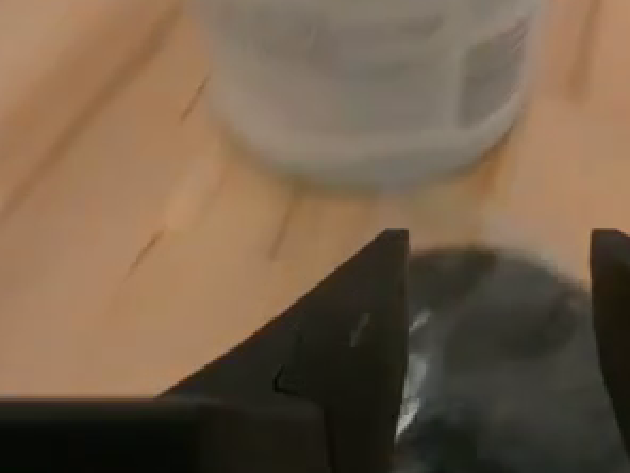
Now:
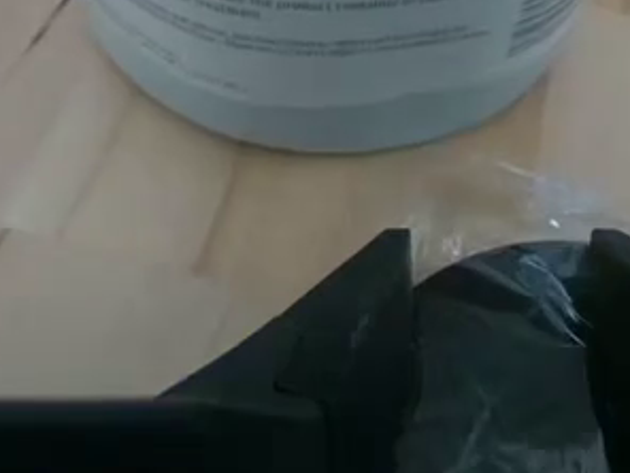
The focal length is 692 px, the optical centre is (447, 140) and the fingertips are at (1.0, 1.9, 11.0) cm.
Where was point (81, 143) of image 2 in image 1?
[206, 180]
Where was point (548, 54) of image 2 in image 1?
[493, 128]
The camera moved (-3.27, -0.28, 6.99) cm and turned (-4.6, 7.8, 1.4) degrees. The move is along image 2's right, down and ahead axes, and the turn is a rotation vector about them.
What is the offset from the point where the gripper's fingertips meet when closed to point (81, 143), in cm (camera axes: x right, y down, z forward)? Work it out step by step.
In image 1: (206, 180)
Lens distortion: small, but the point shifts too little to triangulate reliably
Depth ≈ 12.1 cm
Right of the camera = (x - centre x) * depth / focal length = (81 - 447) * 12.1 / 692 = -6.4 cm
Down from the camera = (y - centre y) * depth / focal length = (143 - 140) * 12.1 / 692 = 0.1 cm
From the fingertips = (right, down, depth) - fingertips = (-6.4, 0.1, 12.1) - (1.0, 1.9, 11.0) = (-7.4, -1.8, 1.1) cm
Between the fingers? no
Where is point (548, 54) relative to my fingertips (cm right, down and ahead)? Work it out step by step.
In image 1: (493, 128)
Lens distortion: small
Corrected for the turn = (493, 128) rotated by (4.6, -7.8, -1.4) degrees = (398, 72)
Disparity in x = 398 - 548 = -150 px
Pixels from centre = 398 - 447 = -49 px
Depth = (focal length * move right - pixels from centre * move ahead) / disparity = (692 * (-3.27) - (-49) * 6.99) / (-150) = (-2262.84 - (-342.51)) / (-150) = -1920.33 / (-150) = 12.8 cm
Right of the camera = (x - centre x) * depth / focal length = (548 - 447) * 12.8 / 692 = 1.9 cm
Down from the camera = (y - centre y) * depth / focal length = (54 - 140) * 12.8 / 692 = -1.6 cm
From the fingertips = (right, down, depth) - fingertips = (1.9, -1.6, 12.8) - (1.0, 1.9, 11.0) = (0.9, -3.5, 1.8) cm
Between the fingers? no
